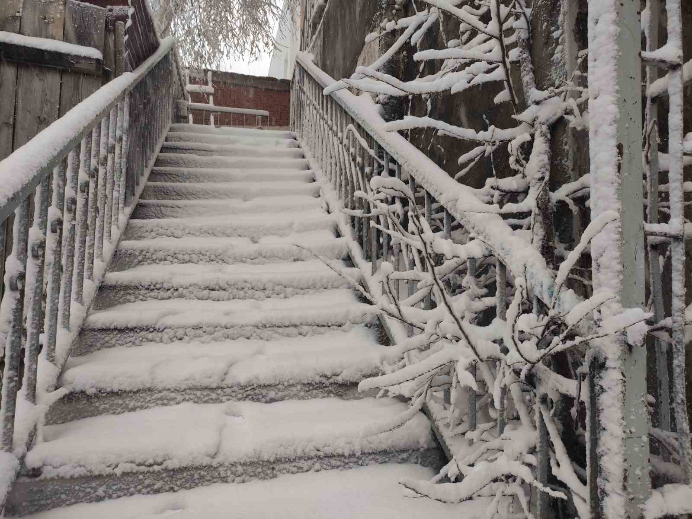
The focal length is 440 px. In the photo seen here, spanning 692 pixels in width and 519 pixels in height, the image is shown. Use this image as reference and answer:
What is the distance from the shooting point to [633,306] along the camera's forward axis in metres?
0.85

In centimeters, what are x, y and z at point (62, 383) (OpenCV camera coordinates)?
(-103, 45, 160)

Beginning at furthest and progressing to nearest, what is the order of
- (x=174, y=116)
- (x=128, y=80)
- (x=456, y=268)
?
(x=174, y=116)
(x=128, y=80)
(x=456, y=268)

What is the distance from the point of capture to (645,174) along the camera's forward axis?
1025 mm

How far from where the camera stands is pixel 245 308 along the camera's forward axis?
2.12 meters

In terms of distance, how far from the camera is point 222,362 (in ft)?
5.76

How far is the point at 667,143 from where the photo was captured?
1.12m

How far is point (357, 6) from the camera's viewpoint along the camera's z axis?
377 cm

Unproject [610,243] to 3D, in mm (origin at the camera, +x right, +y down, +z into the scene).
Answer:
(521, -32, 861)

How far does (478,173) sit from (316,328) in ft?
3.37

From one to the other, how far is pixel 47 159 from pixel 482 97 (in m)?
1.69

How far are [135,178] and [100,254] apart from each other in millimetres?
918

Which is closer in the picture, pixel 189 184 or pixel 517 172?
pixel 517 172

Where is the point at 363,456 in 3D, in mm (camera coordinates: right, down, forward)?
(60, 691, 1528)

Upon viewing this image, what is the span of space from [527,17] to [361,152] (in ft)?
3.87

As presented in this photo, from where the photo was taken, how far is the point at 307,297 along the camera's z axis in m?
2.28

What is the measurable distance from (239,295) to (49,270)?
2.81 feet

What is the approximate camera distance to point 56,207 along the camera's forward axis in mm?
1600

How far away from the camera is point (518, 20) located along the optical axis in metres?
1.37

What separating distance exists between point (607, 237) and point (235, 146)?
3668mm

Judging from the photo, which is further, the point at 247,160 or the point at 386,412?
the point at 247,160

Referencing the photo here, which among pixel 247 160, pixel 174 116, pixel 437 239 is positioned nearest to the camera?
pixel 437 239

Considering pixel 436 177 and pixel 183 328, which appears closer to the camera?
pixel 436 177
